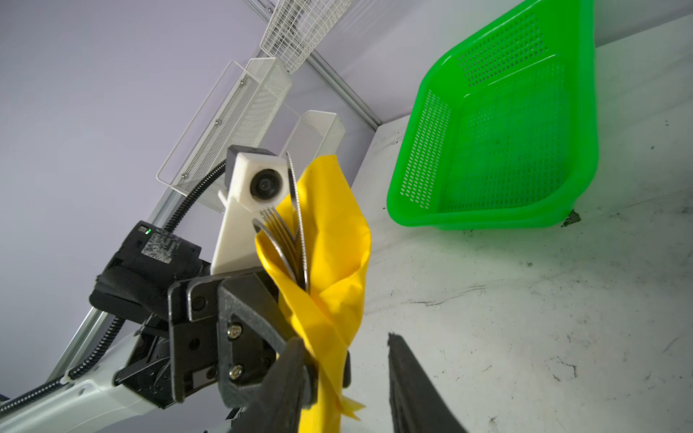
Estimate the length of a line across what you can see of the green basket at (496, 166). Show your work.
True size ≈ 28.3 cm
Edge pixels: (410, 117), (595, 111)
Size in the image = √((595 − 410)² + (117 − 111)²) = 185 px
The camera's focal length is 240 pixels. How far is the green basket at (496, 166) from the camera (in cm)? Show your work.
Depth = focal length × true size ÷ size in the image = 240 × 28.3 ÷ 185 = 36.7 cm
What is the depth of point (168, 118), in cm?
54.1
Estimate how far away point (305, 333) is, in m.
0.097
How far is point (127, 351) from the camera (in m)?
0.241
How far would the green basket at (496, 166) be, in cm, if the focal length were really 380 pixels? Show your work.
Depth = focal length × true size ÷ size in the image = 380 × 28.3 ÷ 185 = 58.1 cm
